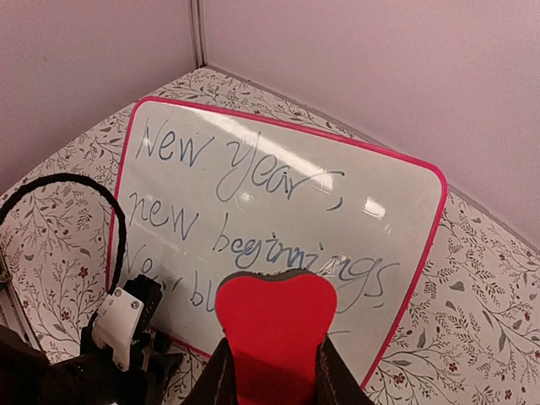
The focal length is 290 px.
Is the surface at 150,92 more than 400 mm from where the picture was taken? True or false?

true

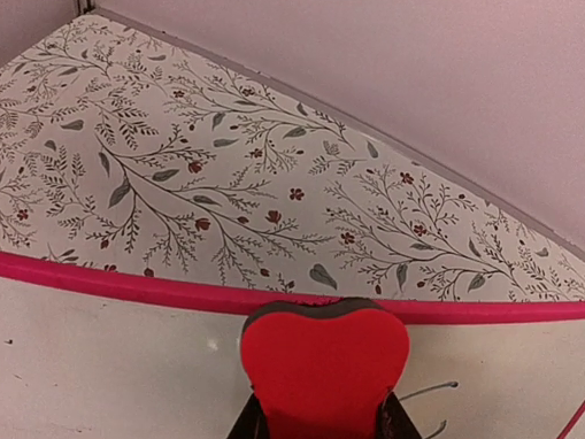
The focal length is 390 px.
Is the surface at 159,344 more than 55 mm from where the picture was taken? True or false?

true

